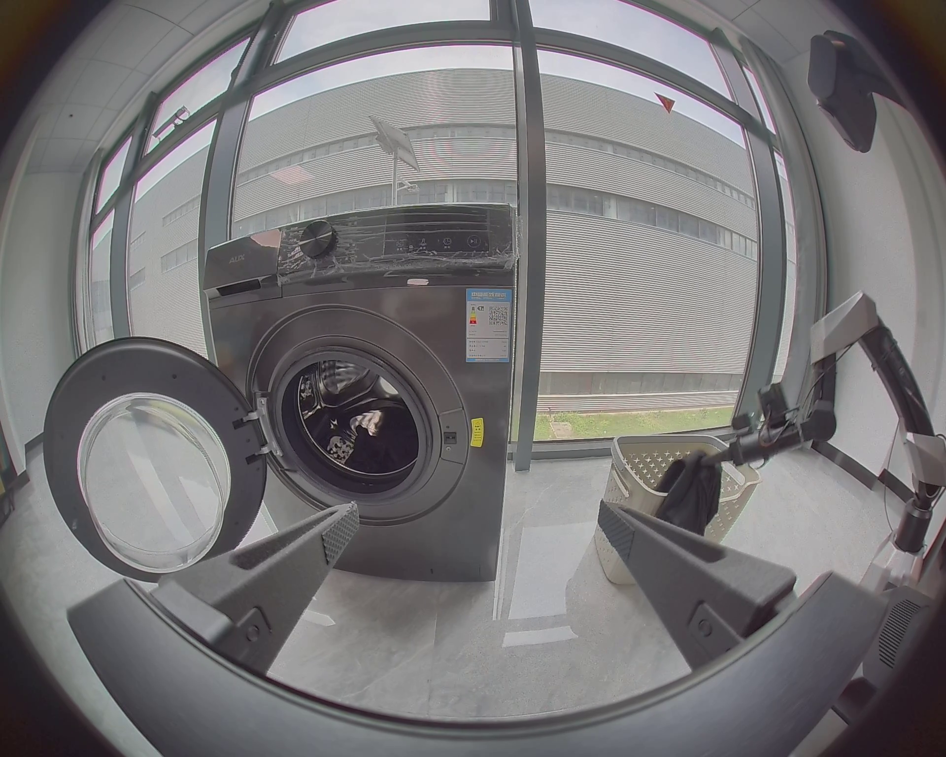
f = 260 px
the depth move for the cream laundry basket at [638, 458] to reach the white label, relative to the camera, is closer
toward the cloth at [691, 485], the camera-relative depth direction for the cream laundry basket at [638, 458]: closer
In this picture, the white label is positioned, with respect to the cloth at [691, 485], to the left.
